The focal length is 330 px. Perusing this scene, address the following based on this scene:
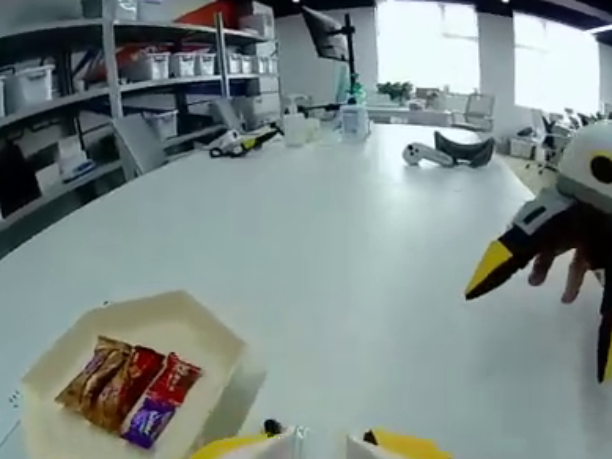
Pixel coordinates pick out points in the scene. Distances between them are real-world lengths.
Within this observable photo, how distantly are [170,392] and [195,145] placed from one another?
3526 millimetres

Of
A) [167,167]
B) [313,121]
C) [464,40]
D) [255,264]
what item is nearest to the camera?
[255,264]

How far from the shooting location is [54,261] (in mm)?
499

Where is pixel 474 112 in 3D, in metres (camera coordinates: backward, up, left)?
(-4.094, 1.759, -2.328)

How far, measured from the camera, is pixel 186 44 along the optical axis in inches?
121.30

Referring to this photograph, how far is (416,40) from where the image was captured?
178.79 inches

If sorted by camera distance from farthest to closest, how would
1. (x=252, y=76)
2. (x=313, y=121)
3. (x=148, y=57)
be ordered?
1. (x=252, y=76)
2. (x=148, y=57)
3. (x=313, y=121)

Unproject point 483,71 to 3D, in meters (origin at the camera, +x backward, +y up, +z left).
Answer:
(-4.341, 2.662, -2.744)

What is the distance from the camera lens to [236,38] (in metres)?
3.489

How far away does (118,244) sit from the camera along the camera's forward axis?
51.9 centimetres

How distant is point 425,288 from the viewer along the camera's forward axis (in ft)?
1.070

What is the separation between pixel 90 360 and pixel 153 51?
11.228 feet

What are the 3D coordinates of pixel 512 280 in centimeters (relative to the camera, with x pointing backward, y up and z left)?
(-32.5, -5.0, -23.6)

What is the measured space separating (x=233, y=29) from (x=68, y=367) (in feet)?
15.463

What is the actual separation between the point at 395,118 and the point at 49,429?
11.108 ft

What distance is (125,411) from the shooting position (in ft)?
0.630

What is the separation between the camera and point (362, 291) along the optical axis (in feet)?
1.087

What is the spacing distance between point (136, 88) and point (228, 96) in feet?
4.208

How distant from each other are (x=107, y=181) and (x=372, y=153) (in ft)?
7.319

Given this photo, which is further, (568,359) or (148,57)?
(148,57)

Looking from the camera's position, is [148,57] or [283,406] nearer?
[283,406]

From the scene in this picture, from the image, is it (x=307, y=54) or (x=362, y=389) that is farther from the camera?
(x=307, y=54)

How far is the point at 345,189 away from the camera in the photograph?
653 millimetres
